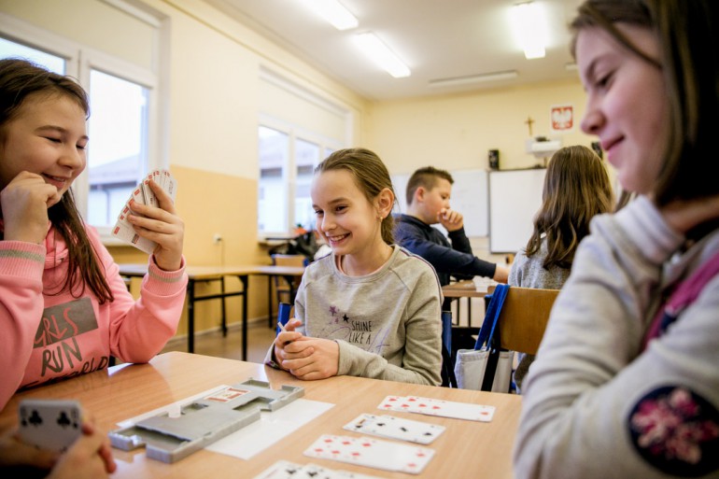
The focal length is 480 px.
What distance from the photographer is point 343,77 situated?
7273 millimetres

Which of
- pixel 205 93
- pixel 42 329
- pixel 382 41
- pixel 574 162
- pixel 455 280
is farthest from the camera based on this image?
pixel 382 41

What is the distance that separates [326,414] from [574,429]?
0.44m

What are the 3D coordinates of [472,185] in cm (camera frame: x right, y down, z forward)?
(180, -87, 770)

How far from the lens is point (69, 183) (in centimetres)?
105

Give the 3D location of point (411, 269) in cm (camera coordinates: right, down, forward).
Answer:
(15, 8, 136)

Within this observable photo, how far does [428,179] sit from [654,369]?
290cm

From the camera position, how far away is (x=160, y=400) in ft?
2.76

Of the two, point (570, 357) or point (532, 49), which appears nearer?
point (570, 357)

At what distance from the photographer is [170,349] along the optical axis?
14.1 feet

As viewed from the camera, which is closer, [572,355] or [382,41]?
[572,355]

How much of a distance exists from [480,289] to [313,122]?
5106 mm

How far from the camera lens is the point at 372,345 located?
1285mm

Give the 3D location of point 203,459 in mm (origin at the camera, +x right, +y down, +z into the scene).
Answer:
(-197, 277, 606)

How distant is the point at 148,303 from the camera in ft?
3.65

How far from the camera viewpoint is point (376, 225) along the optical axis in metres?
1.47

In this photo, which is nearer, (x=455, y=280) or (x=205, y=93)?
(x=455, y=280)

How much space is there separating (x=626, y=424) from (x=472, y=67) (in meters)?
7.19

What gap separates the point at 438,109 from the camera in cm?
809

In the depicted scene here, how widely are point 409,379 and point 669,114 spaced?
2.81 ft

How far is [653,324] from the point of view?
45cm

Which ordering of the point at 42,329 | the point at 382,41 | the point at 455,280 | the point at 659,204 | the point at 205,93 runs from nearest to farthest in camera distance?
the point at 659,204, the point at 42,329, the point at 455,280, the point at 205,93, the point at 382,41

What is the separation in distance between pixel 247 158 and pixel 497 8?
321 cm
